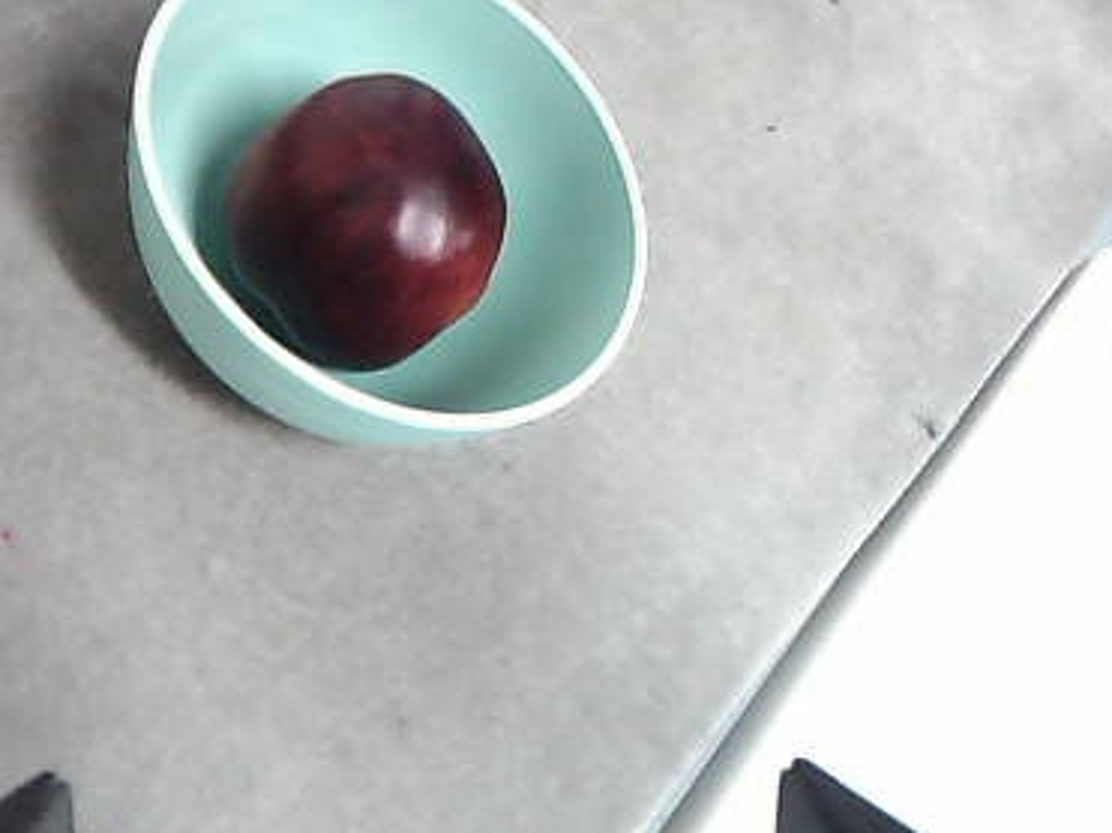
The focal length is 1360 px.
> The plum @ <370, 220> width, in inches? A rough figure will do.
2 in.
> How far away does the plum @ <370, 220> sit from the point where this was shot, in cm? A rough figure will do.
28 cm.
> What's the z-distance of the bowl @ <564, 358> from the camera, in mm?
307 mm.
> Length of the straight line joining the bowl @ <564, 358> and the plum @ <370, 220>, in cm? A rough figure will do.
6 cm.
